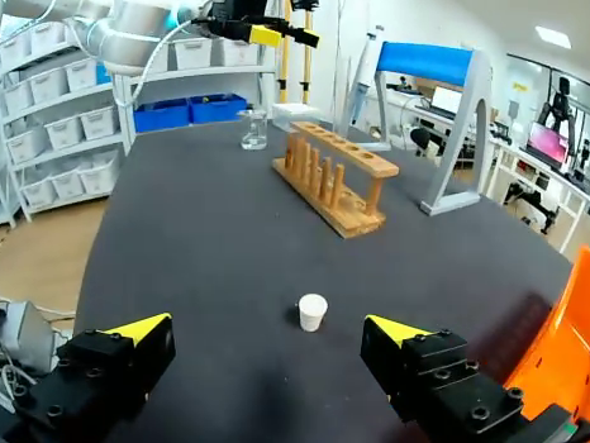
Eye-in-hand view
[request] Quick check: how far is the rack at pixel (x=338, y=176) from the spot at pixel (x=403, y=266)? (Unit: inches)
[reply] They're about 5.2 in apart.
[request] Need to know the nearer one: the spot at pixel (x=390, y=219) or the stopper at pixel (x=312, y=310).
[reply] I'd say the stopper at pixel (x=312, y=310).
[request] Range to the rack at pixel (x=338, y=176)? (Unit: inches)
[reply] The depth is 12.7 in.
